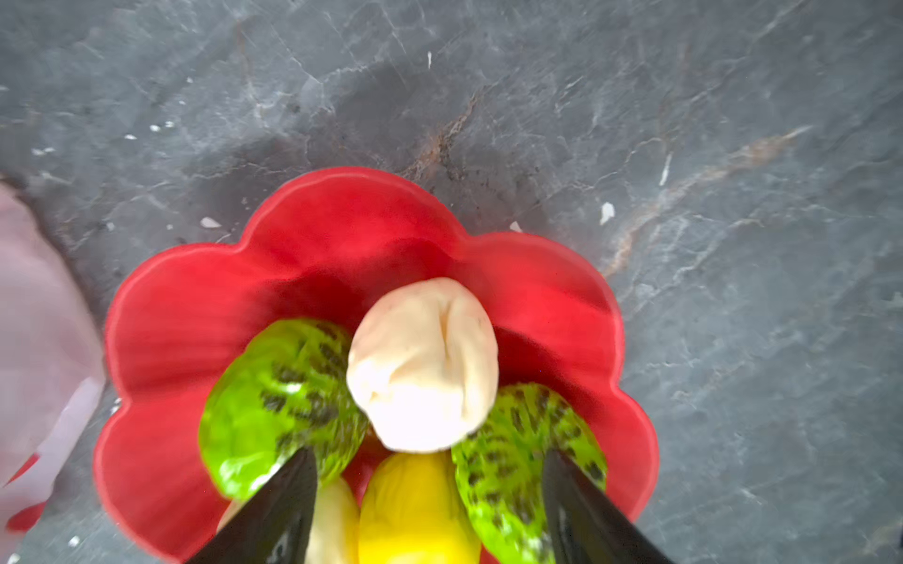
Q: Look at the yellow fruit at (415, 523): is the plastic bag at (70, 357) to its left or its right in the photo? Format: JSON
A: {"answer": "left"}
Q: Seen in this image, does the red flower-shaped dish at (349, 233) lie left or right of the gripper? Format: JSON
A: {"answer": "left"}
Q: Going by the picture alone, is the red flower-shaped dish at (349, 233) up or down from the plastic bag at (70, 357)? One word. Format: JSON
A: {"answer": "up"}
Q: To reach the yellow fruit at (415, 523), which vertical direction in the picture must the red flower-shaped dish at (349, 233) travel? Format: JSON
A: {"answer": "down"}
